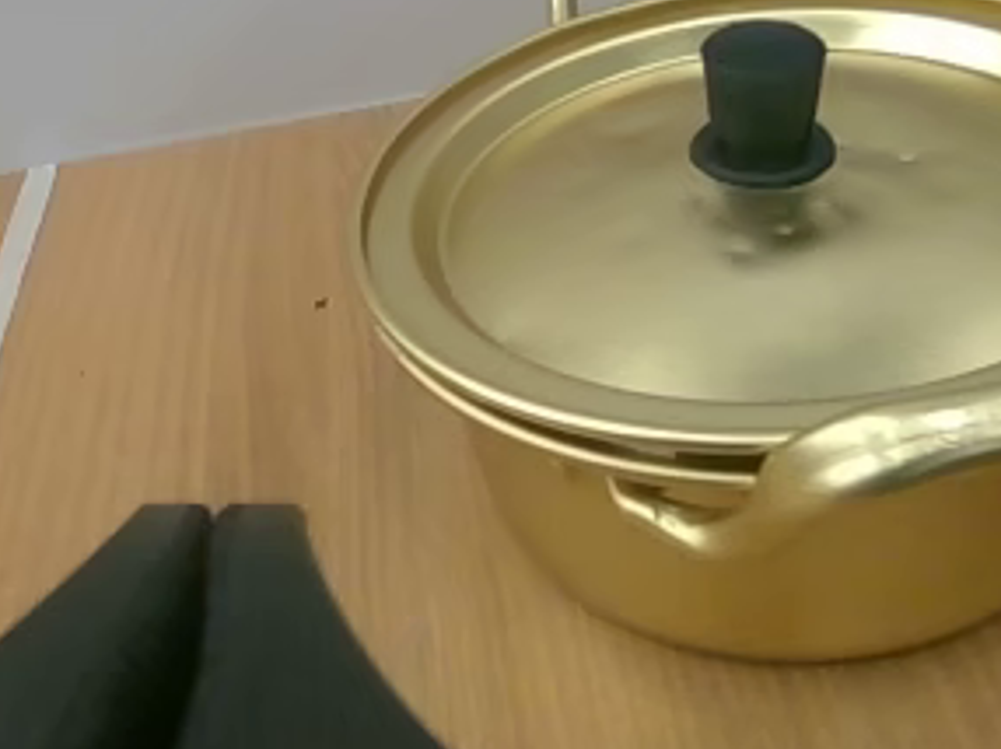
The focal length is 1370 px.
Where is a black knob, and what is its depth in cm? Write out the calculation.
Location: (764, 138)
Opposite edges: (763, 22), (763, 187)
Apparent size = 187 - 22 = 165 px
Physical size: about 3.2 cm
Distance = focal length * physical size / apparent size = 1370 * 3.2 / 165 = 26.6 cm
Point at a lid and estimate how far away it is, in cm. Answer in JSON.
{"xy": [708, 222], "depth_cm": 25.8}
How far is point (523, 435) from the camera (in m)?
0.230
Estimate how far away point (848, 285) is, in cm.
23.7
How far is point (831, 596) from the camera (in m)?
0.235
